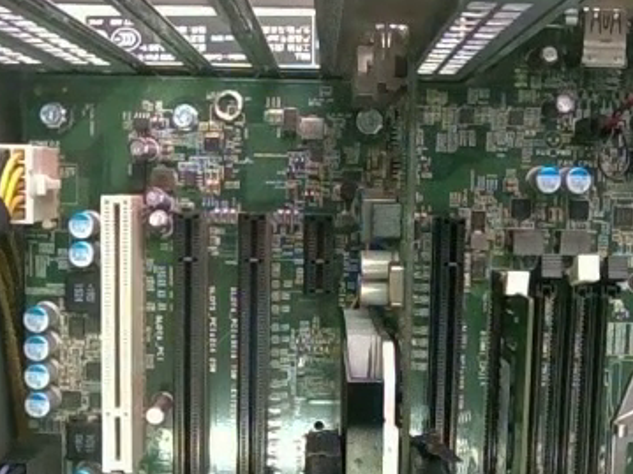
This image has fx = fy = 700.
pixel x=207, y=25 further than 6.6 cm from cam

Yes

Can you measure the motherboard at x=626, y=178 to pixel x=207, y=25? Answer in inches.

Roughly 5.6 in

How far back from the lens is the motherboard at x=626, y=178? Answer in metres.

Roughly 0.219 m

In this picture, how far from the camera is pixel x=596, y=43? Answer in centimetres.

Roughly 20.1 cm

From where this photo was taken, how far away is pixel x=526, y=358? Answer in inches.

Roughly 8.7 in

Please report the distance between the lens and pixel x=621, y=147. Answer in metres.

Roughly 0.217 m

